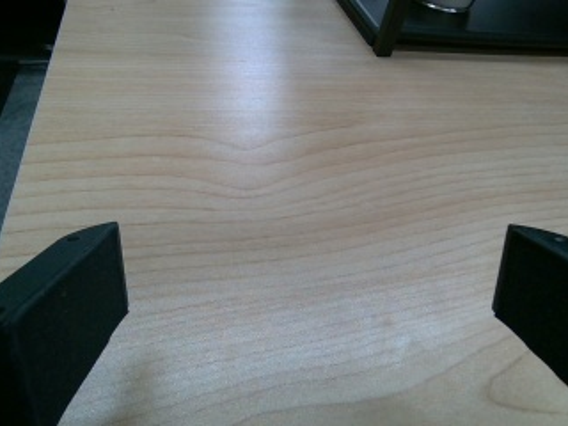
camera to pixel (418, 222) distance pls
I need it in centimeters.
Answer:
around 16.1 cm
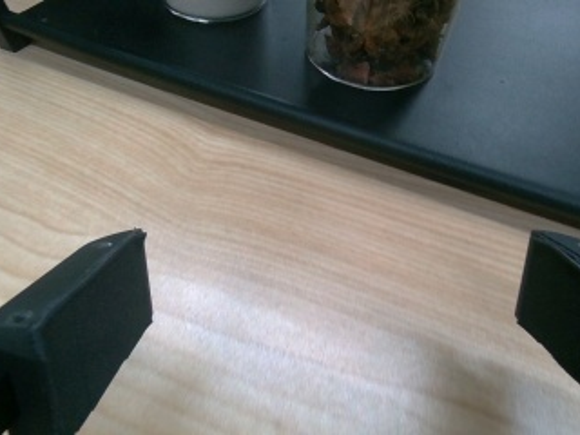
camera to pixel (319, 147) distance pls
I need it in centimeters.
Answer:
around 16.2 cm
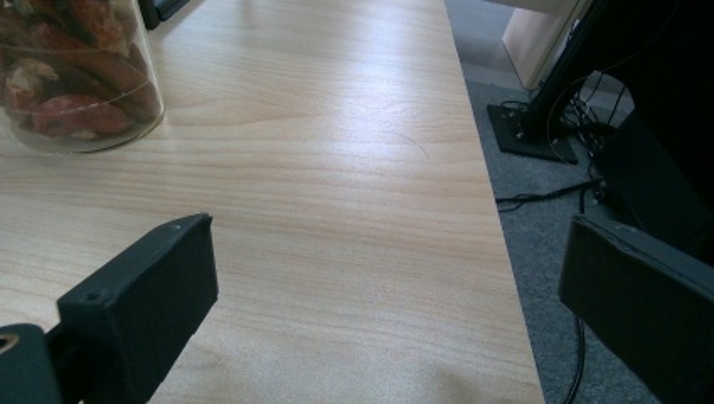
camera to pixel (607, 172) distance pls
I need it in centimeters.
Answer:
around 113.8 cm
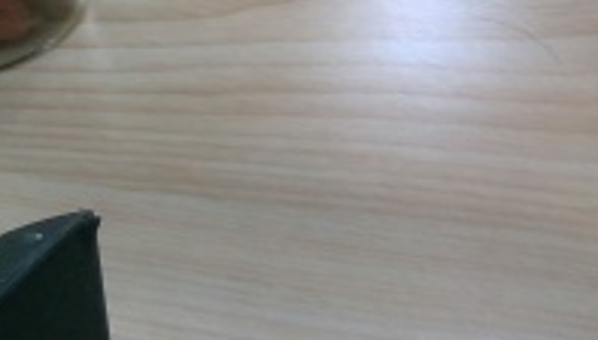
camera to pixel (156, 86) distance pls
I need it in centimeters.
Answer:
around 17.2 cm
